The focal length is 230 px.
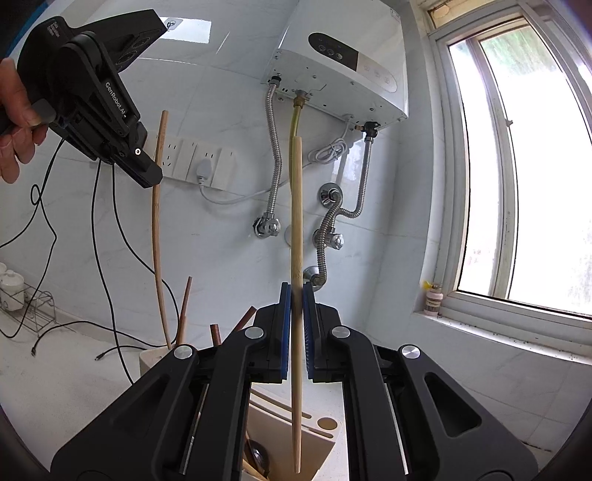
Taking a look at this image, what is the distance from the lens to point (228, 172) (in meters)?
0.454

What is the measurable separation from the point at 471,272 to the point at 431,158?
32.5 centimetres

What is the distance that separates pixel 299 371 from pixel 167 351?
0.200 metres

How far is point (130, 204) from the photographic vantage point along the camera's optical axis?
0.386m

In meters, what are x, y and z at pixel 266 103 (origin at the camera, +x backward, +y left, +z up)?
(-0.417, 0.059, 0.271)

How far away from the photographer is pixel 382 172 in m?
0.617

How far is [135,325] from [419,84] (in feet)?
3.538

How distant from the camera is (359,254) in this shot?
0.596 meters

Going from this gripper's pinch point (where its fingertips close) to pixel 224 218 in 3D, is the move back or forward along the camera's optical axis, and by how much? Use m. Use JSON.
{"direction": "forward", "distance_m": 0.335}

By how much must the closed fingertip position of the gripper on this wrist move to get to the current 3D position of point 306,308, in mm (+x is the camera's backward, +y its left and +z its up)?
(31, -4, 3)

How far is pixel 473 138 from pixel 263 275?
708mm

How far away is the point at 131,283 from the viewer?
0.392 meters

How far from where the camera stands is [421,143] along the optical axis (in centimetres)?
55.5

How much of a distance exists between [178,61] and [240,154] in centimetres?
31.9

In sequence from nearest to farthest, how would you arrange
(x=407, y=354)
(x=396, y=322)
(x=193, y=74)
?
(x=407, y=354), (x=193, y=74), (x=396, y=322)

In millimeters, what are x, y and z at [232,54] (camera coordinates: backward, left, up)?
(-439, 160, 465)

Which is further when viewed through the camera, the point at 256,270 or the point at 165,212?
the point at 256,270

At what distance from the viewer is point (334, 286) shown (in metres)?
0.572

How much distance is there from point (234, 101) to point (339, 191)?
337 millimetres

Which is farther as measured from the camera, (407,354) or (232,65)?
(232,65)

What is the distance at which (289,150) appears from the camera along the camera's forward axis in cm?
48.4

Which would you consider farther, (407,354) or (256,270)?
(256,270)

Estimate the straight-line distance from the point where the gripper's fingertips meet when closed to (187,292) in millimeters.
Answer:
196

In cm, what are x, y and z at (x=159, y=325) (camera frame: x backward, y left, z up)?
(-41.5, 30.2, -20.6)

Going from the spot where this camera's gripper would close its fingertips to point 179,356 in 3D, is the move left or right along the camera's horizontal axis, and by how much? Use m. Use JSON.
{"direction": "left", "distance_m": 0.040}

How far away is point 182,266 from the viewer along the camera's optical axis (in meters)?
0.435

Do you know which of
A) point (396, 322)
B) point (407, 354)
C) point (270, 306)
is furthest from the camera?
point (396, 322)
